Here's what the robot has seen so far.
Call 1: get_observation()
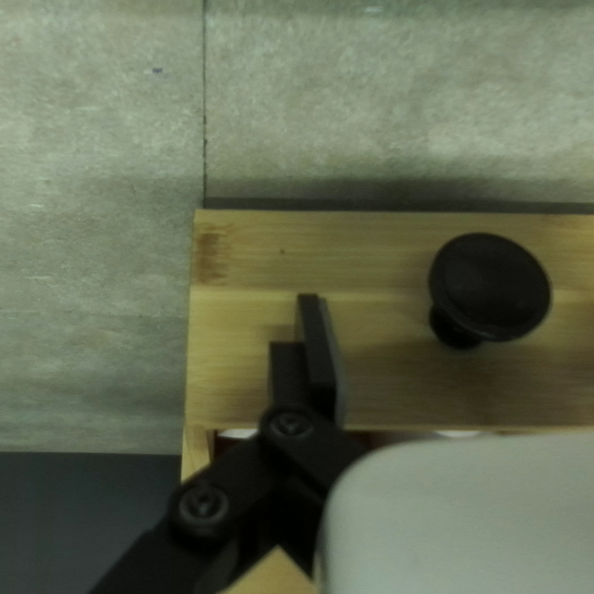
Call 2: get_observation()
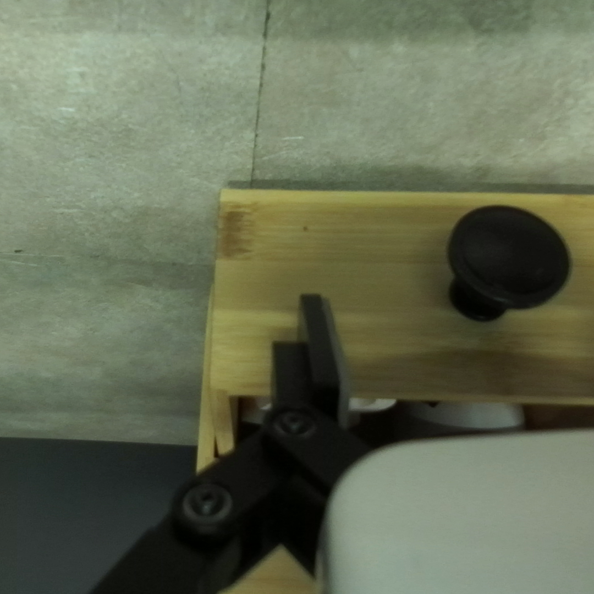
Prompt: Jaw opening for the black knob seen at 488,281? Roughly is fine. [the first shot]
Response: about 3 cm

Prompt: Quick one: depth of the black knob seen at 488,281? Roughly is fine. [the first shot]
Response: about 16 cm

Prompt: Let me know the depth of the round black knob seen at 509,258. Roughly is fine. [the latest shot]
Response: about 16 cm

